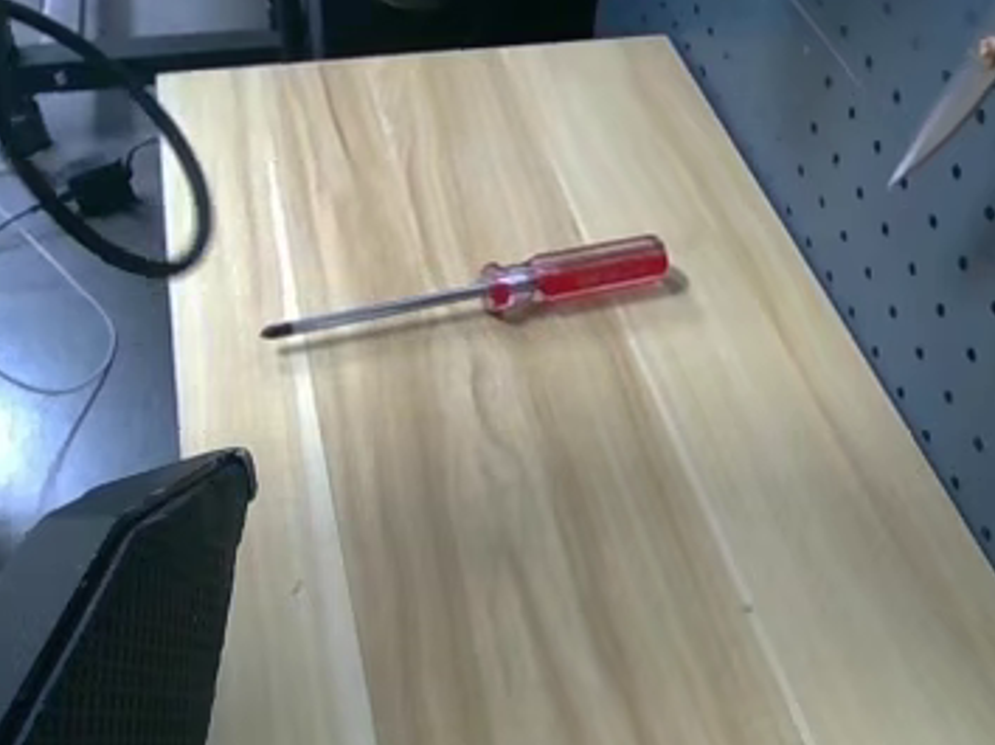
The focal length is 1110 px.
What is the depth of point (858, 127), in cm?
44.3
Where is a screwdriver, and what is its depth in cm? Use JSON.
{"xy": [616, 265], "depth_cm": 47.5}
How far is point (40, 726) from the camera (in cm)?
6.5
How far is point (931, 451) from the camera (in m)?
0.423
